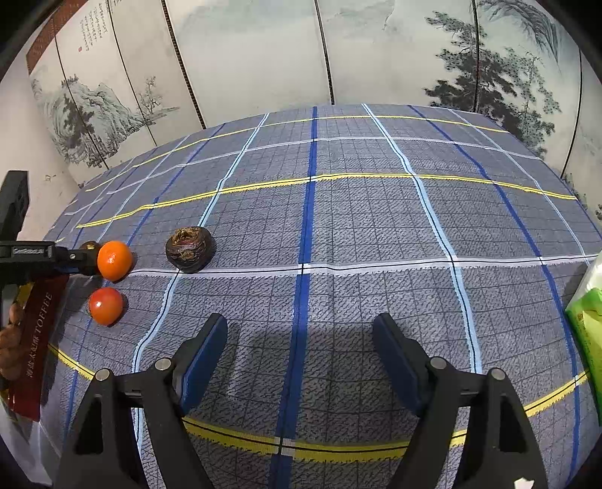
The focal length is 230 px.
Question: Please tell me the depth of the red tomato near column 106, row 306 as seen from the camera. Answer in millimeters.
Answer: 137 millimeters

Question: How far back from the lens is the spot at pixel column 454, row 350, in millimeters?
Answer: 99 millimeters

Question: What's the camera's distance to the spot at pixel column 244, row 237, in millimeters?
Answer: 186 millimeters

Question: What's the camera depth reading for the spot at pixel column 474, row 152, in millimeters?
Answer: 228 millimeters

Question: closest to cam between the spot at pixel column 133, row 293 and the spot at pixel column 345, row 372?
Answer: The spot at pixel column 345, row 372

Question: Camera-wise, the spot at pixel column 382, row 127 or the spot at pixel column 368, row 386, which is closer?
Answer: The spot at pixel column 368, row 386

